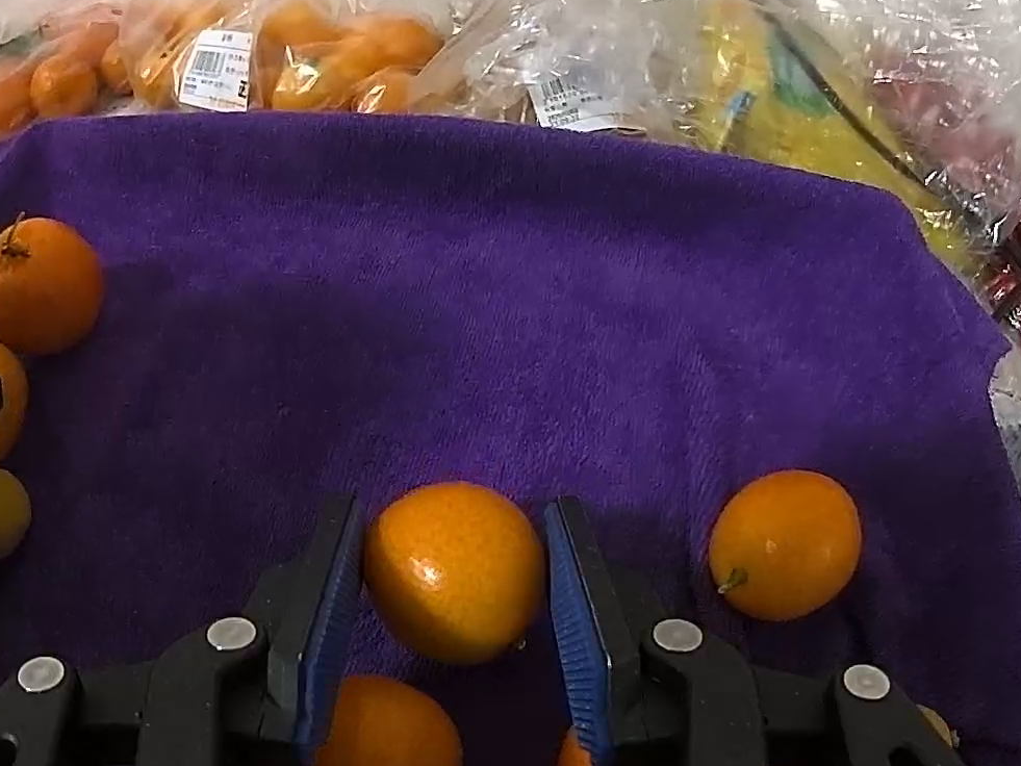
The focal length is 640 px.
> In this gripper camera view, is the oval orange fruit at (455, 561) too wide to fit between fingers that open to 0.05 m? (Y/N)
N
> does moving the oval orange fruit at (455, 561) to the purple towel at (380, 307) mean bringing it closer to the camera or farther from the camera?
farther
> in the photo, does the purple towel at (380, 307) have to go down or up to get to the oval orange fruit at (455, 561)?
down
